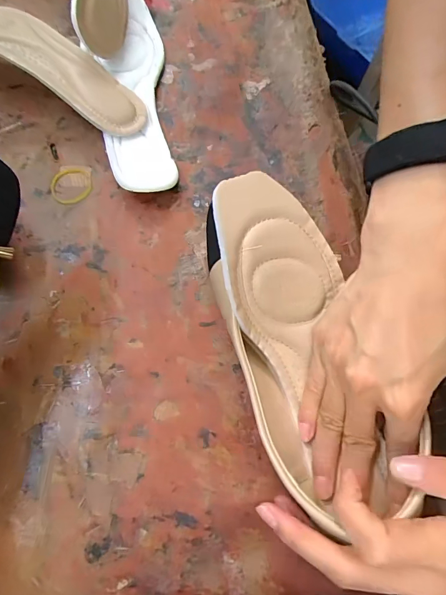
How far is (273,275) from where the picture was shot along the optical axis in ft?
0.79

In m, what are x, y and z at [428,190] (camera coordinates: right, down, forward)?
(0.109, -0.056, 0.202)

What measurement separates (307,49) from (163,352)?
331mm

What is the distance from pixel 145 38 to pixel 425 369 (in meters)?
0.39

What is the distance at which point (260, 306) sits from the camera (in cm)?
24.5

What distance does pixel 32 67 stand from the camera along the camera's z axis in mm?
323

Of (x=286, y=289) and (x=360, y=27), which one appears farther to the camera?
(x=360, y=27)

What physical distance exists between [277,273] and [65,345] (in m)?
0.17

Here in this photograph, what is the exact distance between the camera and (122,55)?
14.16 inches

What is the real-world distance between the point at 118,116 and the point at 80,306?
0.17 meters

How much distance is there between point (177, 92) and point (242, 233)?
0.21m

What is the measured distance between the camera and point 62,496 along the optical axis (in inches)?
9.84

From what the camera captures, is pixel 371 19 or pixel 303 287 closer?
pixel 303 287

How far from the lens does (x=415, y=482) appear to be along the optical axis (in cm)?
19.5

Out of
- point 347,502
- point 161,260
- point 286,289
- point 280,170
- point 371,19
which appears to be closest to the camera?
point 347,502

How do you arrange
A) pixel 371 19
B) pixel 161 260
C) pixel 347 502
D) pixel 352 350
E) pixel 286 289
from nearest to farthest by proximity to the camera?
1. pixel 347 502
2. pixel 352 350
3. pixel 286 289
4. pixel 161 260
5. pixel 371 19

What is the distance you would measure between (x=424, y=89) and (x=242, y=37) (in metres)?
0.24

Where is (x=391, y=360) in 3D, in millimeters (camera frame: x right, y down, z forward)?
(89, 33, 202)

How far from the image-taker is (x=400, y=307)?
8.04 inches

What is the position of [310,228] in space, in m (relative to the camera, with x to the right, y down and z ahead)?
(0.057, -0.044, 0.247)

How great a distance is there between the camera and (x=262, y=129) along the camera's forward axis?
35.0cm

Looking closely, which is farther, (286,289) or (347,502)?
(286,289)

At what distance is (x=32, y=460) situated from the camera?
0.849ft
